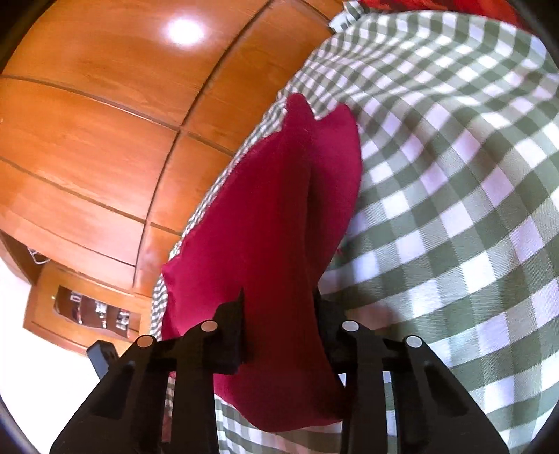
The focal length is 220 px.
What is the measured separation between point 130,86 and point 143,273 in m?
0.91

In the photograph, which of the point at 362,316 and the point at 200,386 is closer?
the point at 200,386

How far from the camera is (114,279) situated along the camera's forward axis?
96.6 centimetres

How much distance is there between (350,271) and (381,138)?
0.326ft

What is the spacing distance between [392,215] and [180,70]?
49.0cm

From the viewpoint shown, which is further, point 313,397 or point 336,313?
point 336,313

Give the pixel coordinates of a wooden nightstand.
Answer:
[84, 314]

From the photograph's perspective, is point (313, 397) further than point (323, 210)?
No

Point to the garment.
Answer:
[265, 224]

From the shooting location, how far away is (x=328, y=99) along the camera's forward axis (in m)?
0.21

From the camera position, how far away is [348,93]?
18.1cm

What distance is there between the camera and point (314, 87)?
0.24 meters

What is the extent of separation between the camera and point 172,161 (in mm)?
509

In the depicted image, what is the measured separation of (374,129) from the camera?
142 millimetres

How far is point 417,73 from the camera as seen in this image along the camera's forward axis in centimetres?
11.4

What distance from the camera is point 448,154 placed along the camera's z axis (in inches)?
3.45

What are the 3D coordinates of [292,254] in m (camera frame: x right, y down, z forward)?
(0.006, 0.009, 0.098)

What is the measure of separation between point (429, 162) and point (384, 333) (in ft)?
0.32

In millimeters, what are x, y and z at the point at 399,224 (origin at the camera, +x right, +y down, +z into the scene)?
(66, -6, 106)
